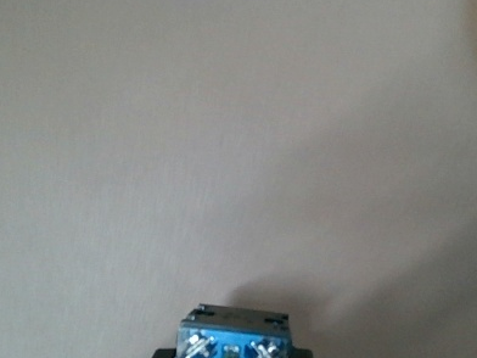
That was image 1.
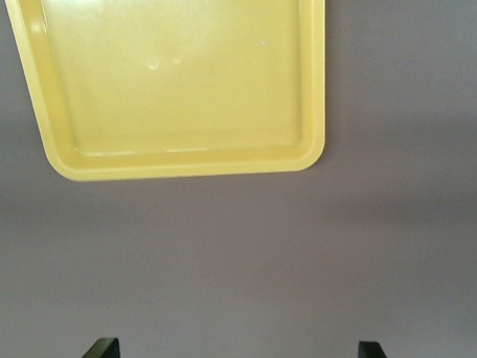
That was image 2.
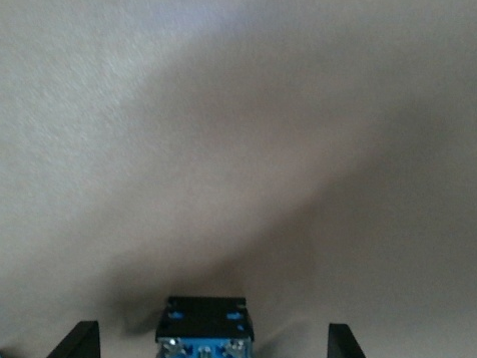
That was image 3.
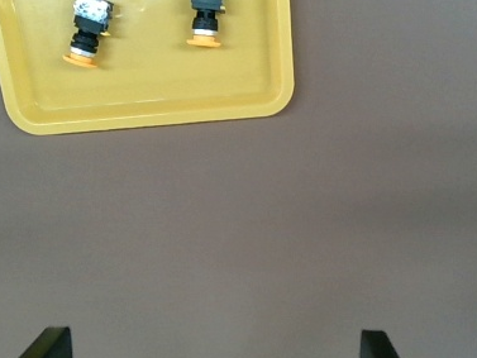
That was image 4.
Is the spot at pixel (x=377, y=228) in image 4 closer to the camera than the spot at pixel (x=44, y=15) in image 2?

no

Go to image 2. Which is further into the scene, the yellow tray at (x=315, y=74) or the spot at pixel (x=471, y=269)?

the spot at pixel (x=471, y=269)

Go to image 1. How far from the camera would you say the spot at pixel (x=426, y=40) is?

approx. 17.6 centimeters

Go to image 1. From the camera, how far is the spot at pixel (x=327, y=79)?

approx. 18.4 centimeters

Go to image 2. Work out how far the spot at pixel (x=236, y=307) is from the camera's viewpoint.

approx. 58.7 centimeters

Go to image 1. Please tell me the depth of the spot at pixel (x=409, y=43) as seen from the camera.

approx. 17.8 centimeters

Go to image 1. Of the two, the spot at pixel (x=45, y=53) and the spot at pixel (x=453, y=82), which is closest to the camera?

the spot at pixel (x=453, y=82)

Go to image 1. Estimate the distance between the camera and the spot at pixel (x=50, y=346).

approx. 19.9 centimeters

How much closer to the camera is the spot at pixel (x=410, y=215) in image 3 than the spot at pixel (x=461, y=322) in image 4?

52.9 centimeters

